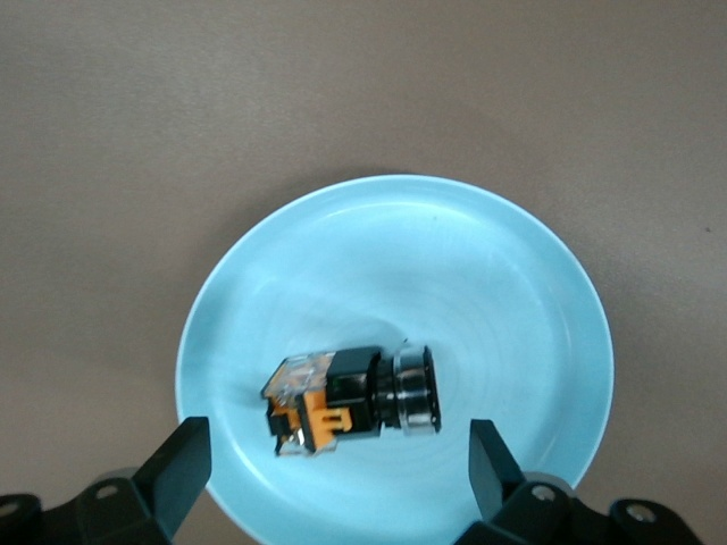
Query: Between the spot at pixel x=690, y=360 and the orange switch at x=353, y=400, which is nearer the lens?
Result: the orange switch at x=353, y=400
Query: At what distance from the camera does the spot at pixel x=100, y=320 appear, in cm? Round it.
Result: roughly 20 cm
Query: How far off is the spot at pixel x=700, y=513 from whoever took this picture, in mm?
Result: roughly 232 mm
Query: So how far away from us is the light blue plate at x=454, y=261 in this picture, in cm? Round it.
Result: roughly 19 cm
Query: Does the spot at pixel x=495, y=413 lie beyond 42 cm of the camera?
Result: no
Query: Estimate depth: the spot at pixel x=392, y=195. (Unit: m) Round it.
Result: roughly 0.18 m
